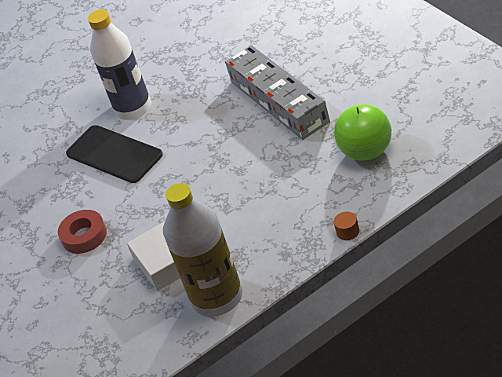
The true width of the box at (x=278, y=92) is 0.2 feet.
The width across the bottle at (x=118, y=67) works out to 0.2 feet.
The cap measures 0.1 feet across.
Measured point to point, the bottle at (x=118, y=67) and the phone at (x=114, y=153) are 0.4 feet apart.
